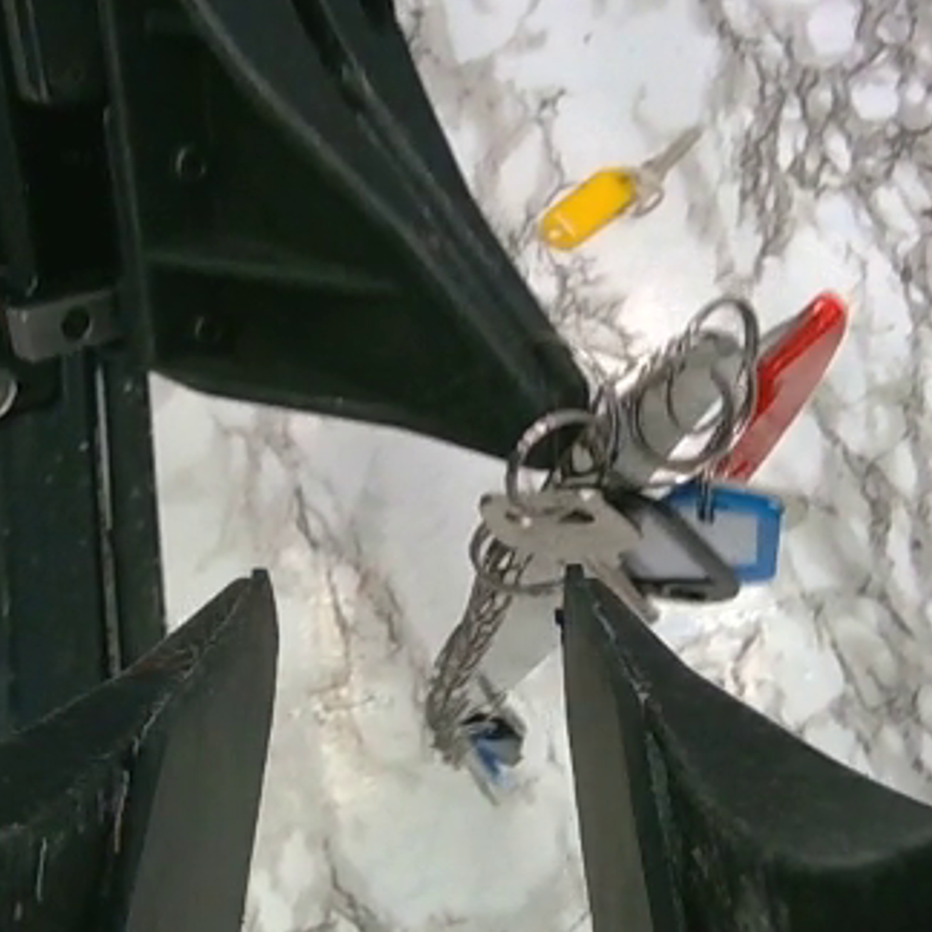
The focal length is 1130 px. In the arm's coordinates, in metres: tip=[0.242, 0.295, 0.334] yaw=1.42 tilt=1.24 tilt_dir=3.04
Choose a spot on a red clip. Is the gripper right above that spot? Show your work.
Red clip: pixel (798, 355)
Where the gripper would land: (570, 788)
Offset right in the picture ≈ 0.060 m
Offset up in the picture ≈ 0.056 m
Picture right, in the arm's axes = (cos(yaw), sin(yaw)) = (cos(1.42), sin(1.42)) = (0.150, 0.989)
Picture up, in the arm's axes = (-sin(yaw), cos(yaw)) = (-0.989, 0.150)
Move = offset right · picture right + offset up · picture up = 0.060 · (0.150, 0.989) + 0.056 · (-0.989, 0.150) = (-0.046, 0.068) m
New position = tip + move = (0.242, 0.295) + (-0.046, 0.068) = (0.196, 0.363) m
Length of the move = √((-0.046)² + 0.068²) = 0.082 m
Lined up (within 0.02 m)? 0.082 ≥ 0.02, so no
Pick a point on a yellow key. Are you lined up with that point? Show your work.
Yellow key: pixel (608, 197)
Where the gripper would land: (570, 788)
Offset right in the picture ≈ 0.028 m
Offset up in the picture ≈ 0.260 m
Picture right, in the arm's axes = (cos(yaw), sin(yaw)) = (cos(1.42), sin(1.42)) = (0.150, 0.989)
Picture up, in the arm's axes = (-sin(yaw), cos(yaw)) = (-0.989, 0.150)
Move = offset right · picture right + offset up · picture up = 0.028 · (0.150, 0.989) + 0.260 · (-0.989, 0.150) = (-0.253, 0.067) m
New position = tip + move = (0.242, 0.295) + (-0.253, 0.067) = (-0.011, 0.362) m
Length of the move = √((-0.253)² + 0.067²) = 0.262 m
Lined up (within 0.02 m)? 0.262 ≥ 0.02, so no
